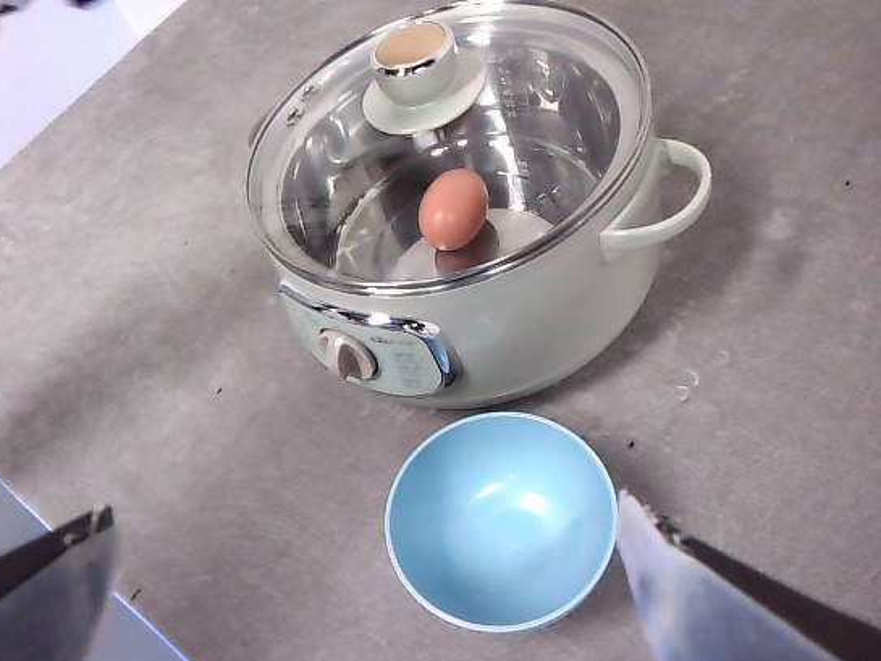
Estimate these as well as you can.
**Ignoring horizontal offset, is the egg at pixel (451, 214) down or up from the bowl at pixel (501, 509) in the frame?**
Up.

**Does the width of the egg fall short of 90 millimetres?**
Yes.

